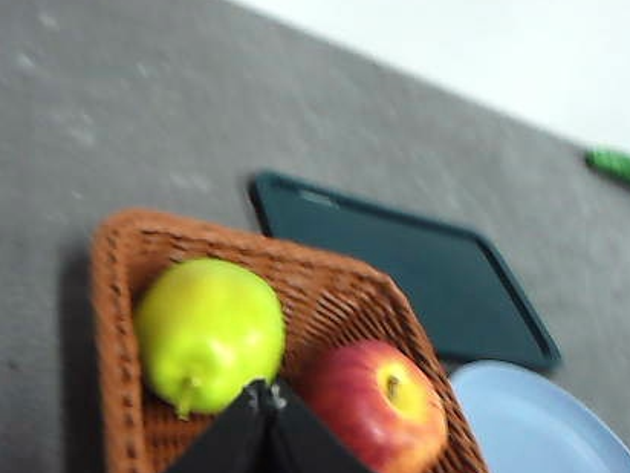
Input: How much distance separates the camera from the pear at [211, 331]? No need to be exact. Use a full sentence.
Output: In camera coordinates, the pear at [211, 331] has a depth of 11 inches.
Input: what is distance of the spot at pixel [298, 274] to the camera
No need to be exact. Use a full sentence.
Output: Seen from the camera, the spot at pixel [298, 274] lies at a depth of 16 inches.
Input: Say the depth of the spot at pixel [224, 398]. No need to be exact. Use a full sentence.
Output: Relative to the camera, the spot at pixel [224, 398] sits at a depth of 12 inches.
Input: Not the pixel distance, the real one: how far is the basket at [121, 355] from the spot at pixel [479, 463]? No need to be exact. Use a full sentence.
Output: The spot at pixel [479, 463] lies at a distance from the basket at [121, 355] of about 7 inches.
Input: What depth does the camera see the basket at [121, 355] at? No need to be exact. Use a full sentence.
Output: The estimated depth of the basket at [121, 355] from the camera is 11 inches.
